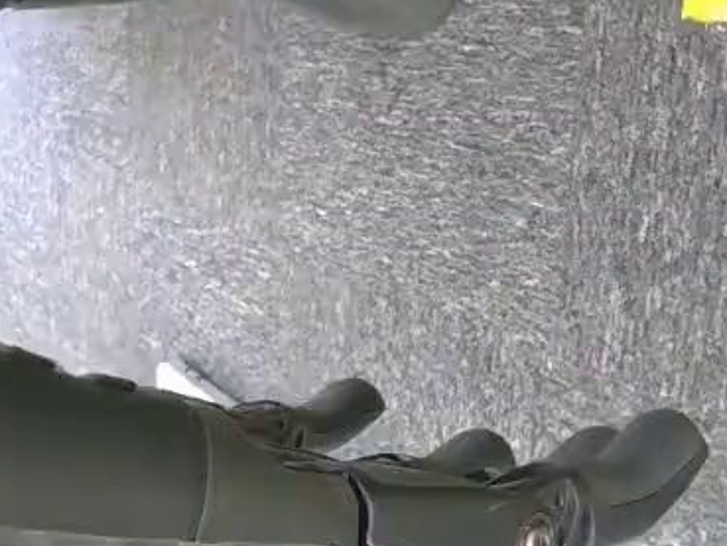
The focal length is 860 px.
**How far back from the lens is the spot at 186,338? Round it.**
105 cm

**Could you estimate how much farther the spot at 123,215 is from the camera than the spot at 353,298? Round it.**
35 cm

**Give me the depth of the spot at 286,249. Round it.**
86 cm

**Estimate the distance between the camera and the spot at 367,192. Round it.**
75 cm

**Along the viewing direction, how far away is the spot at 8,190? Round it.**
144 cm

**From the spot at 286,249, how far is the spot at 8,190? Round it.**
77 cm

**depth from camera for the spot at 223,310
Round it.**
97 cm

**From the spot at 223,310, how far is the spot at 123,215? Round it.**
25 cm

